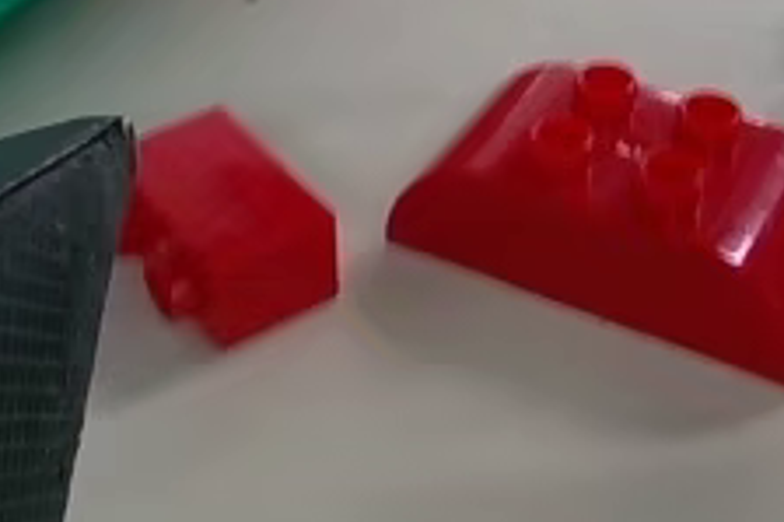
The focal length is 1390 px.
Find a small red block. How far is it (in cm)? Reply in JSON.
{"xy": [232, 239], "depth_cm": 18.4}
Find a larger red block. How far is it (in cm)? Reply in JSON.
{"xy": [666, 215], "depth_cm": 18.3}
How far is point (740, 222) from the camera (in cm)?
18.5
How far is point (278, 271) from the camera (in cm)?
18.5
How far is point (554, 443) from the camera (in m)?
0.172
